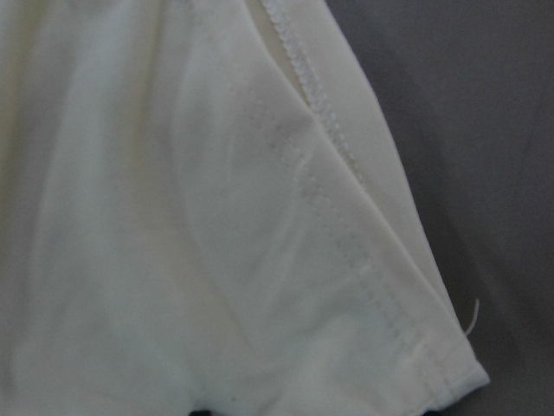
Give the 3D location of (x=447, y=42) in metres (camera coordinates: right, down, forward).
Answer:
(0.060, -0.058, 0.142)

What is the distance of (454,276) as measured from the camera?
0.457 feet

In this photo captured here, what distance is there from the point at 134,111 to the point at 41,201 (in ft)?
0.149

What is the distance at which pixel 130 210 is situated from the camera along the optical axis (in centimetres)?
13.8

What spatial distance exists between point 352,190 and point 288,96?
38 mm

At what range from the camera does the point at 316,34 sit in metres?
0.142

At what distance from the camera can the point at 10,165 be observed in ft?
0.452

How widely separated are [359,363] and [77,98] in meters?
0.130

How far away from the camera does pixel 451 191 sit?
0.140 m

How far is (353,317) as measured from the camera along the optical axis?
132 millimetres

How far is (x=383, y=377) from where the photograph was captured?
0.132 metres

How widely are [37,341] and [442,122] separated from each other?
161mm

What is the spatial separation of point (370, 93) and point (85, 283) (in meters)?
0.119

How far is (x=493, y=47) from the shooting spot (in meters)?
0.141

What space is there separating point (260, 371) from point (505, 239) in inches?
3.75

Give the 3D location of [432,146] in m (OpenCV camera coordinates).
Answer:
(0.054, -0.021, 0.141)

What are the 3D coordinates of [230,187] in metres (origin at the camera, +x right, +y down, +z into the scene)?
(-0.016, -0.007, 0.137)

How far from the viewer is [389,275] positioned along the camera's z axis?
5.16 inches
